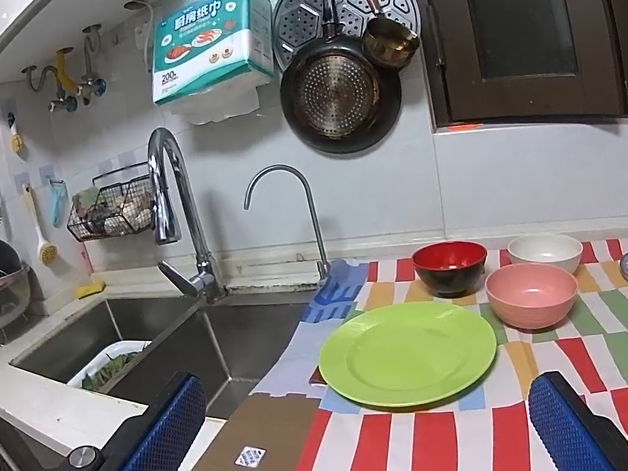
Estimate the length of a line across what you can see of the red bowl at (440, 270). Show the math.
Real size ≈ 10.4 cm
Edge pixels: (414, 269), (483, 269)
Apparent size = 483 - 414 = 69 px
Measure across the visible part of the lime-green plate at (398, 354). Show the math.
Real size ≈ 21.4 cm
Edge pixels: (319, 360), (495, 349)
Apparent size = sqrt((495 - 319)^2 + (360 - 349)^2) = 176 px
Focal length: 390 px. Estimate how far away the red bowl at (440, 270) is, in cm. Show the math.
Distance from the camera = focal length * real size / apparent size = 390 * 10.4 / 69 = 58.8 cm
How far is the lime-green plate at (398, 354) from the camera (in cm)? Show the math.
Distance from the camera = focal length * real size / apparent size = 390 * 21.4 / 176 = 47.4 cm
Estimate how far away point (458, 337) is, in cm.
48.7
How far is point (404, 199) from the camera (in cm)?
74.5
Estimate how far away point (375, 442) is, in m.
0.35
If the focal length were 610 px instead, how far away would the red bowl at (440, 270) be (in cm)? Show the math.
Distance from the camera = focal length * real size / apparent size = 610 * 10.4 / 69 = 91.9 cm
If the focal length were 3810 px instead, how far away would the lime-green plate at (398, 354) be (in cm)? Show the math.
Distance from the camera = focal length * real size / apparent size = 3810 * 21.4 / 176 = 463.3 cm
